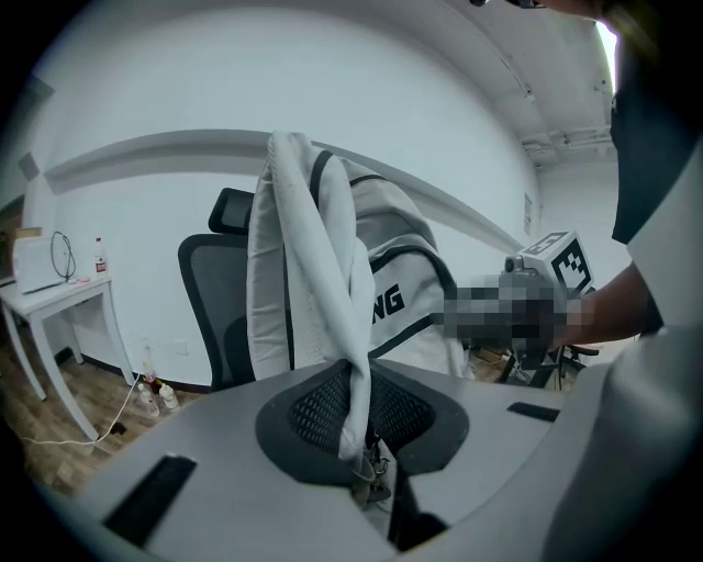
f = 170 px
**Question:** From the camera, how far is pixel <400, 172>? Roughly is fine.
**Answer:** About 746 millimeters

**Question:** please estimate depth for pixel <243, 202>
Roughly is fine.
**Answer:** About 495 millimeters

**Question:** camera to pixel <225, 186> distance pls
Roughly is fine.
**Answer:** About 599 millimeters

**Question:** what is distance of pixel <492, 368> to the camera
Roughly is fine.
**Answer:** About 1305 millimeters

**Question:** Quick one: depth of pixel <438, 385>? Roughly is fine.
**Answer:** About 67 millimeters

